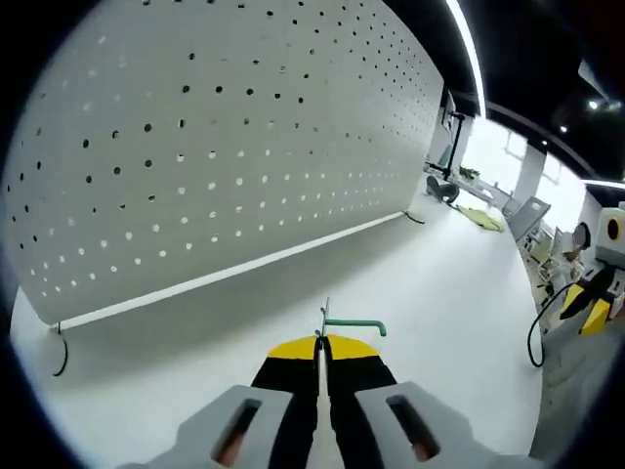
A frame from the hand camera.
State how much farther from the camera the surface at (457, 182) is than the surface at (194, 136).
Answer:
The surface at (457, 182) sits 253.8 centimetres further back.
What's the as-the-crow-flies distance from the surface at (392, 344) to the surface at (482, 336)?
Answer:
About 14.3 centimetres apart.
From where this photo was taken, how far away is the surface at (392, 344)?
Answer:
About 16.9 centimetres from the camera.
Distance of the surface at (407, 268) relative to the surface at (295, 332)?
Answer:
I'd say 19.6 centimetres.
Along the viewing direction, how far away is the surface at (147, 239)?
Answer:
I'd say 12.5 centimetres.
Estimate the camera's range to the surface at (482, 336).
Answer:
Estimated at 17.9 centimetres.
